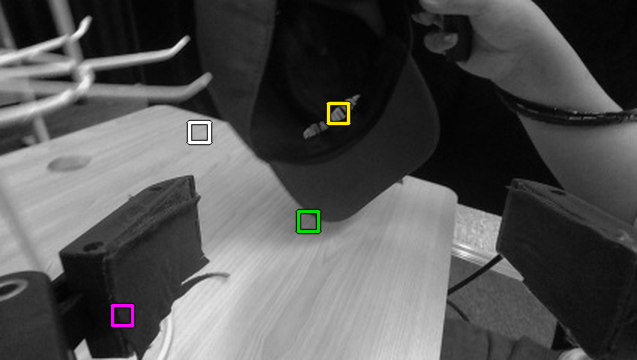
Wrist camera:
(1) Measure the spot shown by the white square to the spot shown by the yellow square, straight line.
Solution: 358 millimeters
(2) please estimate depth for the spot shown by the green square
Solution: 407 millimeters
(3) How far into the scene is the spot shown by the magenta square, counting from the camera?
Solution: 62 millimeters
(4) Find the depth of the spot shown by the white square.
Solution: 583 millimeters
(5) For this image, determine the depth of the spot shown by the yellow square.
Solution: 312 millimeters
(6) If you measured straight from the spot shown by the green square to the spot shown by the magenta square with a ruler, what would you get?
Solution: 348 millimeters
